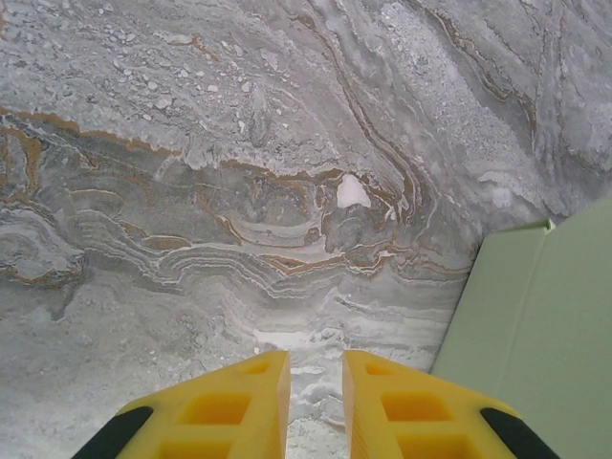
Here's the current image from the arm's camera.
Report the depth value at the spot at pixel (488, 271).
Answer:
roughly 21cm
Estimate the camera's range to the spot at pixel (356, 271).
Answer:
roughly 19cm
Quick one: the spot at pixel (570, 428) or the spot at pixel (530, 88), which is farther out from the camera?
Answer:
the spot at pixel (530, 88)
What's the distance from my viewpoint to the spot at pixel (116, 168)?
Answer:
roughly 14cm
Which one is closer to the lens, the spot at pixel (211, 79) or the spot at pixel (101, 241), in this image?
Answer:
the spot at pixel (101, 241)
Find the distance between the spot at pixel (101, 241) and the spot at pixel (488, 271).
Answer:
roughly 19cm
